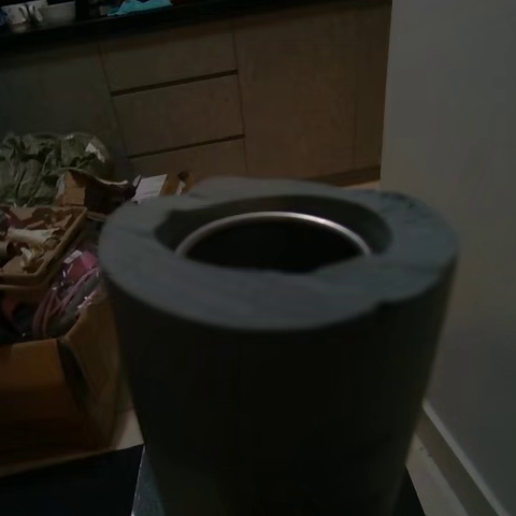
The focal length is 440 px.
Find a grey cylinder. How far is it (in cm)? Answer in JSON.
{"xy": [280, 305], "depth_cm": 5.4}
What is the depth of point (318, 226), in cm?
7.8
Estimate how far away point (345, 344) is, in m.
0.052
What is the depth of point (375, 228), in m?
0.074
